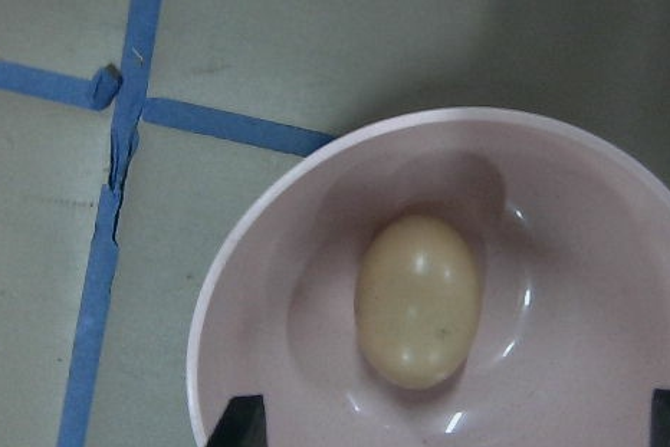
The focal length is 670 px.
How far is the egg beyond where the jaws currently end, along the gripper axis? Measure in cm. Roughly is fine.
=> about 4 cm
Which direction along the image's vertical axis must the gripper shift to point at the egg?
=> up
